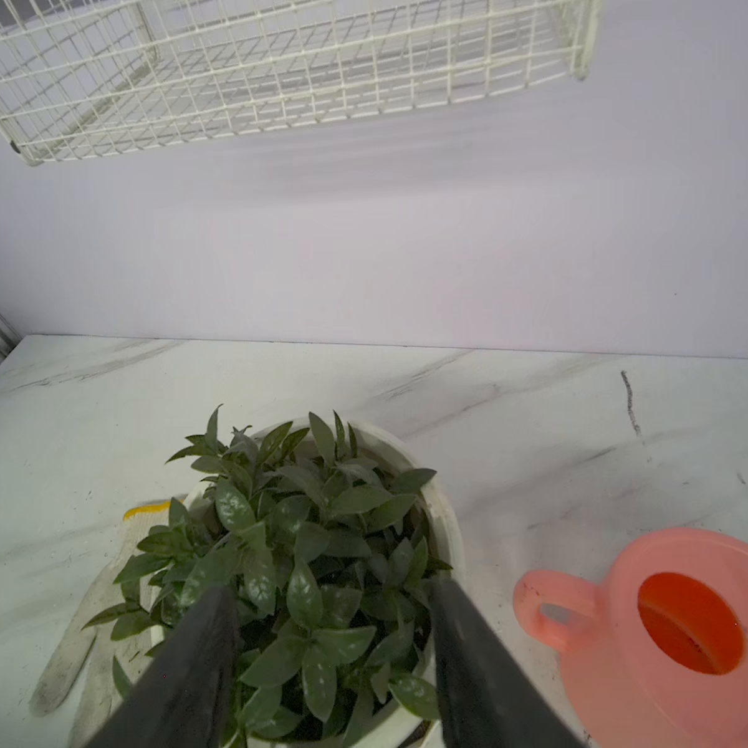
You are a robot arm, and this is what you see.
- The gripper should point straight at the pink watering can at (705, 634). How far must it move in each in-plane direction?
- Along its own axes, the gripper should go toward the pink watering can at (705, 634) by 18.2 centimeters right and 11.0 centimeters down.
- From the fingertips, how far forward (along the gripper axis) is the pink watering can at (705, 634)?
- The axial distance from the jaws to the pink watering can at (705, 634) is 6.0 centimeters.
